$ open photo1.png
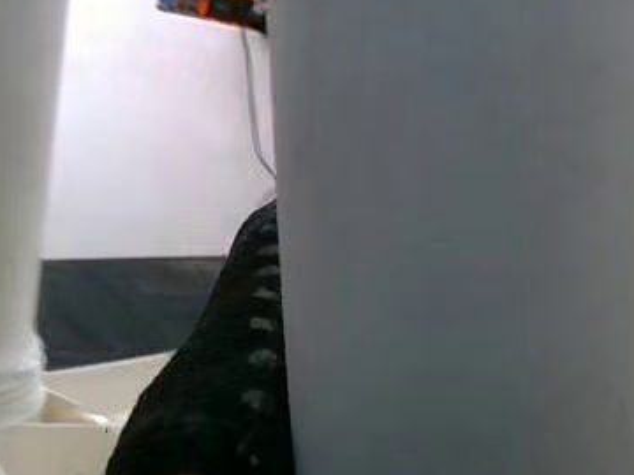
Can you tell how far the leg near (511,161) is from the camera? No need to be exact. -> 5 centimeters
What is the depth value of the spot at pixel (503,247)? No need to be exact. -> 5 centimeters
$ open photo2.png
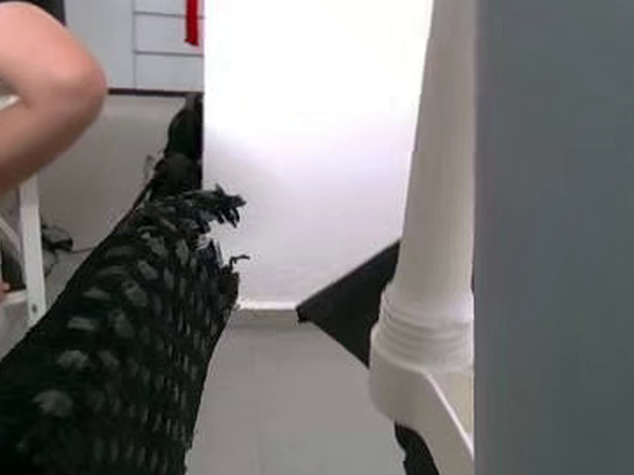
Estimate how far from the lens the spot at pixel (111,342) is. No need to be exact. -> 7 centimeters
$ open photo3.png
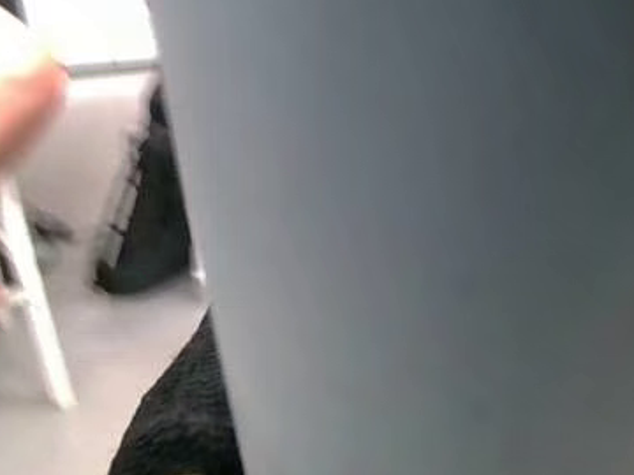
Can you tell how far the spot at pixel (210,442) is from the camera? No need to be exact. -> 7 centimeters
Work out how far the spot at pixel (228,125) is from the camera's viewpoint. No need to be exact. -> 5 centimeters
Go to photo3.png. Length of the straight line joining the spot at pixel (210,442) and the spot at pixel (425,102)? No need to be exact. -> 4 centimeters
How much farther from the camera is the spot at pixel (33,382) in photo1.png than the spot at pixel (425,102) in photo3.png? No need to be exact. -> 37 centimeters
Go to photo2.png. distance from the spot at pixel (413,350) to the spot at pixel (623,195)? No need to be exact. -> 36 centimeters
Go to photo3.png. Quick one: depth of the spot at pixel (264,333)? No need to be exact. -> 6 centimeters
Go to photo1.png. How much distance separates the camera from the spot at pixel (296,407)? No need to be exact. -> 6 centimeters
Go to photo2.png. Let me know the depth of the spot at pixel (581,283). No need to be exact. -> 5 centimeters
